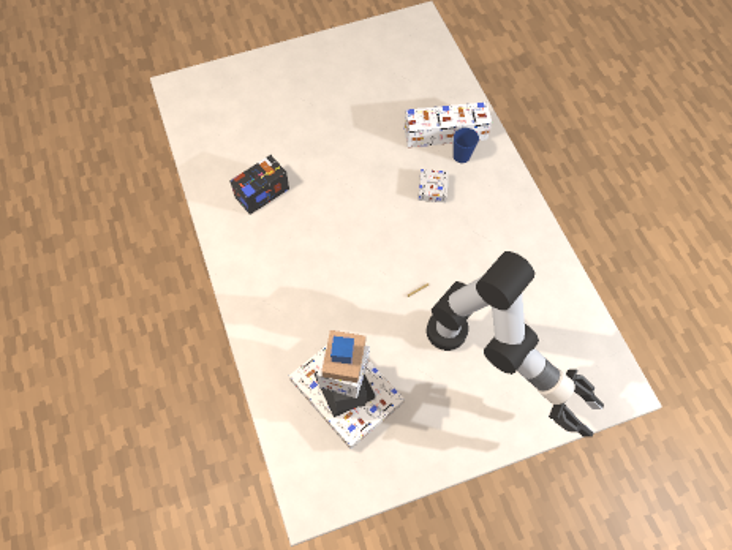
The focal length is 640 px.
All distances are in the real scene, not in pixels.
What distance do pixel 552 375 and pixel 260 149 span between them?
969 mm

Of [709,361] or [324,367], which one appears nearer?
[324,367]

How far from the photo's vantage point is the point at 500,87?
280.9 cm

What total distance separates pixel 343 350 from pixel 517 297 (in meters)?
0.323

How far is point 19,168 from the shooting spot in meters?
2.588

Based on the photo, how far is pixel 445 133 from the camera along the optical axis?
1.693 m

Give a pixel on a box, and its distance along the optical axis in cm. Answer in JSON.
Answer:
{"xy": [445, 124], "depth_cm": 167.4}

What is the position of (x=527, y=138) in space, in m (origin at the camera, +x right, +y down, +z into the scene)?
(0.667, -0.564, 2.691)

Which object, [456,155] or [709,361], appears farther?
[709,361]

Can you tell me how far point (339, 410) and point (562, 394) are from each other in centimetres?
45.0

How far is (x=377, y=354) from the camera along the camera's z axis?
1464 millimetres

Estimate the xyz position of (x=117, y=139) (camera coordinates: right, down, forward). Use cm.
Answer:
(-103.8, -56.4, 265.8)

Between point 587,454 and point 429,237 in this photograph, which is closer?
point 429,237

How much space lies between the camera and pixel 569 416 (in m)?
1.256

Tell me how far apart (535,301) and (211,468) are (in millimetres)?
1211

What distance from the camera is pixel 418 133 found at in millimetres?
1678

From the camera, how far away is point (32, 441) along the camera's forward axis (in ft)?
6.865

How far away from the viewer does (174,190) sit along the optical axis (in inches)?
100.44
